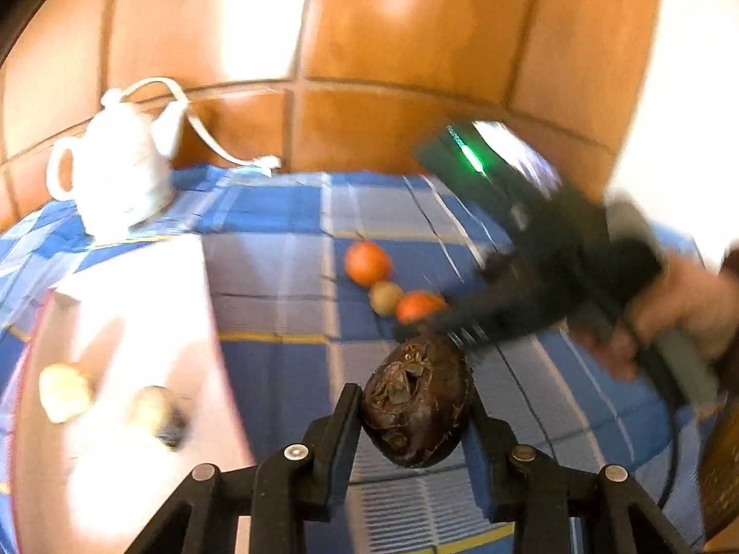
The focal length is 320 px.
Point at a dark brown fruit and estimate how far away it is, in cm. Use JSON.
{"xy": [417, 397], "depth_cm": 9.6}
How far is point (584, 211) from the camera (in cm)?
11.4
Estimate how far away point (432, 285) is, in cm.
30.4
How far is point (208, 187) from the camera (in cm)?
39.1
